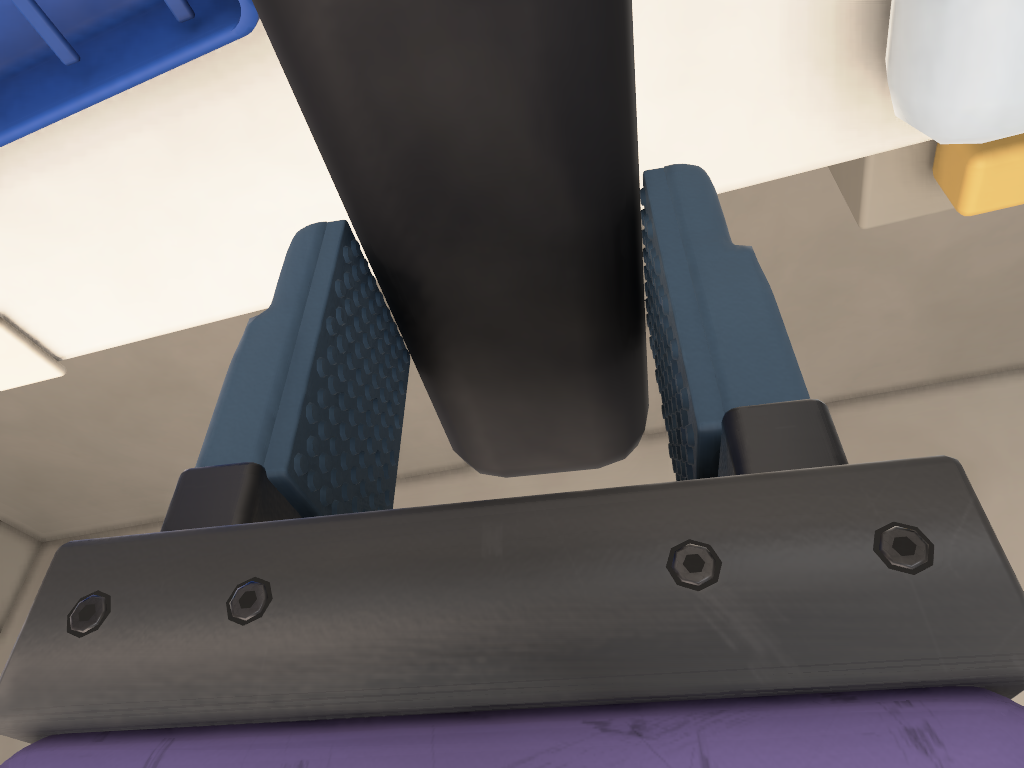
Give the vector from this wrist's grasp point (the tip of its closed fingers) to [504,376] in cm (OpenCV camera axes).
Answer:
(-0.1, 1.9, 0.5)

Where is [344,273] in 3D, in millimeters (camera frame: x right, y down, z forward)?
(-28, -19, 115)

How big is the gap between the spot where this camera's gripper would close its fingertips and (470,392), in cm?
2.5

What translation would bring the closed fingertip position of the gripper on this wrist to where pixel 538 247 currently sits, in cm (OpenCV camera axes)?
(0.4, -0.1, -2.0)

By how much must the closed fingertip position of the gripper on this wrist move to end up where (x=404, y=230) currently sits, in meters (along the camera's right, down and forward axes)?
(-0.017, -0.004, -0.023)

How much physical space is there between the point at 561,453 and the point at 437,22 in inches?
3.80

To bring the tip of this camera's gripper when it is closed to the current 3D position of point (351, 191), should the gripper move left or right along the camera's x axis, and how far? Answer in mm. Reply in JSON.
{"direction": "left", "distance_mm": 24}

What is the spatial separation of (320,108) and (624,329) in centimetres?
6.6

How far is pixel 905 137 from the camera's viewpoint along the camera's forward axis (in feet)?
1.15

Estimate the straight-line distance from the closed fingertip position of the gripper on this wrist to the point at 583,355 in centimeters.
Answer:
2.0

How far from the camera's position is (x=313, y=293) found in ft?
0.35

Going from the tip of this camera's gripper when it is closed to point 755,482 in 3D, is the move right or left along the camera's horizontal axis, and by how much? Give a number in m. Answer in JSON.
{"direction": "right", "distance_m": 0.024}

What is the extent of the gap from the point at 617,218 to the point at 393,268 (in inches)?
1.49

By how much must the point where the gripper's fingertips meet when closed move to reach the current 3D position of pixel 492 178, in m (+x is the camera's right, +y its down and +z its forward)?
(-0.003, -0.009, -0.030)

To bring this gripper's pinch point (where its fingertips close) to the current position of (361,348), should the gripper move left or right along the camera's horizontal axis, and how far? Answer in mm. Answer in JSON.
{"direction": "left", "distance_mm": 25}

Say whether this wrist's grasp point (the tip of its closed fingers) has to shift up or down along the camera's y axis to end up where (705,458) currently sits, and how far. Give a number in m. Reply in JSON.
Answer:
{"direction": "down", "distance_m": 0.030}

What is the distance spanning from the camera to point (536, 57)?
8.6cm

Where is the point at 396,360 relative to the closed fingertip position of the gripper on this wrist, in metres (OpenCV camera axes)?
(-0.023, 0.016, 0.007)

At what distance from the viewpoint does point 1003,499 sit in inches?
61.51

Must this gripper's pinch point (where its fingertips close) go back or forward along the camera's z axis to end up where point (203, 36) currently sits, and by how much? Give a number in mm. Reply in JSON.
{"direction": "forward", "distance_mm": 103}
